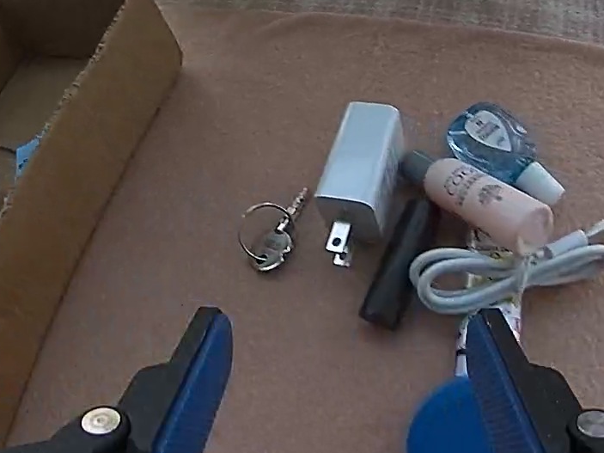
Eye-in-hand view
Q: Keeping the white charger plug visible while masking the pink bottle at pixel x=490, y=204, from which side of the image should a card slide in: left or right?
Options: right | left
A: right
Q: If a crop mistakenly cut the part of the brown cardboard box at pixel x=36, y=60 out of the photo, which half was removed, right or left?
Options: left | right
A: left
Q: Would pushing the pink bottle at pixel x=490, y=204 to the left, as seen from the camera, move it toward the white charger plug?
Options: yes | no
A: yes
